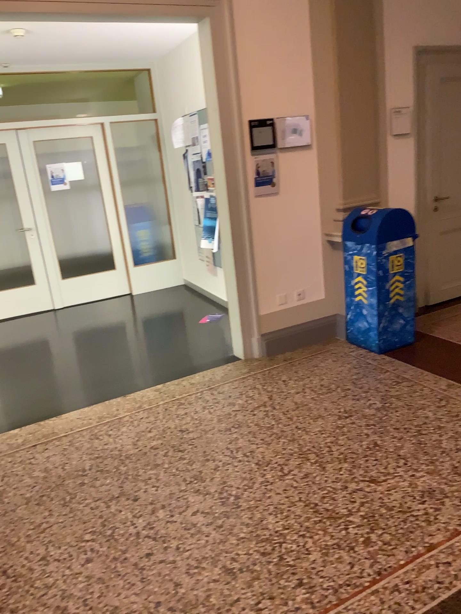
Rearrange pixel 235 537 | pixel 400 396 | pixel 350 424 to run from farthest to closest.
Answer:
pixel 400 396
pixel 350 424
pixel 235 537

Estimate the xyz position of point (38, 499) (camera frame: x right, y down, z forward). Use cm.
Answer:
(-96, 100, 257)

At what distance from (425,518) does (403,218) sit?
2.25 metres

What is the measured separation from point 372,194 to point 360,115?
66cm

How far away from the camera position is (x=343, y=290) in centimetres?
414

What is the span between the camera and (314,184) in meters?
4.07

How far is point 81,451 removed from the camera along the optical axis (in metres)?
2.97

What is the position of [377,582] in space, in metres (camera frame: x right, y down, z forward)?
(0.54, 1.04, 1.87)

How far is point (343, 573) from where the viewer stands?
193 cm

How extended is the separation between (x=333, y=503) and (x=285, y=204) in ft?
7.72

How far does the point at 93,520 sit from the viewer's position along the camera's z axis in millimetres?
2365

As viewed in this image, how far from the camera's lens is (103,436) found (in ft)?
10.2

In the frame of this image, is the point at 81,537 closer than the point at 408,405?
Yes

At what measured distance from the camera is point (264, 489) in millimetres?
2463

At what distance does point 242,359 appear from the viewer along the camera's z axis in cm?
402

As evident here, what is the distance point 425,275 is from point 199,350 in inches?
86.8

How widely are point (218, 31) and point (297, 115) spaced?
830 millimetres

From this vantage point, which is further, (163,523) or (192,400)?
(192,400)

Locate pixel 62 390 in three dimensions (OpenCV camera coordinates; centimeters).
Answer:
(-126, 68, 384)

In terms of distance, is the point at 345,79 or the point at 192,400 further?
the point at 345,79

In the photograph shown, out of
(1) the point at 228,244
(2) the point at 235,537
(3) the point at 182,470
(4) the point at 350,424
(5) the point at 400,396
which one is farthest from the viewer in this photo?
(1) the point at 228,244

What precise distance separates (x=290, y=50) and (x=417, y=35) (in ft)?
4.19

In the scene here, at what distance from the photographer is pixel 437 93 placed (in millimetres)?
4383
